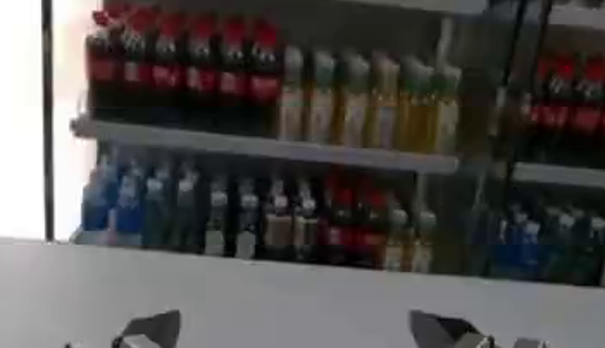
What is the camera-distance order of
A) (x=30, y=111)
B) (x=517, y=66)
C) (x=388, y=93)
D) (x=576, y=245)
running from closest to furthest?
1. (x=517, y=66)
2. (x=388, y=93)
3. (x=576, y=245)
4. (x=30, y=111)

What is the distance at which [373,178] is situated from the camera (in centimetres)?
146.4

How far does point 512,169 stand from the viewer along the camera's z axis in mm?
1252

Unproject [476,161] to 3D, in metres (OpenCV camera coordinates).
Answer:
(0.383, -0.028, 1.288)

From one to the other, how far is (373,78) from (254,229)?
452mm

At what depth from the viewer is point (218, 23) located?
4.547ft

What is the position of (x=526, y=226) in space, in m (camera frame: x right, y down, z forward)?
(0.545, 0.129, 1.425)

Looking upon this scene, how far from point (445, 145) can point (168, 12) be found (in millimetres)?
746

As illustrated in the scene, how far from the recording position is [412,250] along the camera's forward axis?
1.402 meters

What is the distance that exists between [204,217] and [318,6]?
0.656 m

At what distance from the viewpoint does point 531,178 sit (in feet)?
4.440

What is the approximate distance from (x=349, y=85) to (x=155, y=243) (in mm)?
584

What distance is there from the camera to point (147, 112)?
1276mm

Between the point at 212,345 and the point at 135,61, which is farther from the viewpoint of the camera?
the point at 135,61

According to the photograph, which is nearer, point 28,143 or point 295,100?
point 295,100

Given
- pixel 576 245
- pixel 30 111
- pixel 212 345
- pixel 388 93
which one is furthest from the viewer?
pixel 30 111

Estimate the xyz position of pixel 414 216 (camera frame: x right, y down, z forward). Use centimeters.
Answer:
(27.3, 10.4, 141.9)

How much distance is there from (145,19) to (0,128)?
87.1 centimetres

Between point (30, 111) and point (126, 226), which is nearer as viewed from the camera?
point (126, 226)

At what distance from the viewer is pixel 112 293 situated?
18.78 inches

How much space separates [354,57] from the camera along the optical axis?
1340 mm

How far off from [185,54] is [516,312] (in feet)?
3.052

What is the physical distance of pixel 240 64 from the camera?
126.1 cm
